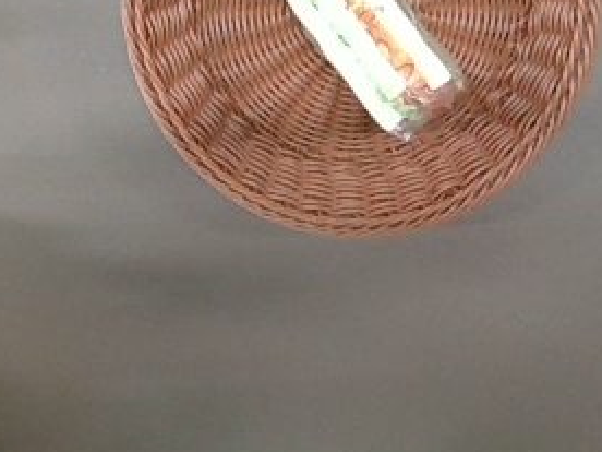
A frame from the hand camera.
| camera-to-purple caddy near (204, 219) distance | no purple caddy in this image |
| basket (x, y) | (203, 92) |
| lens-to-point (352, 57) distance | 0.48 m |
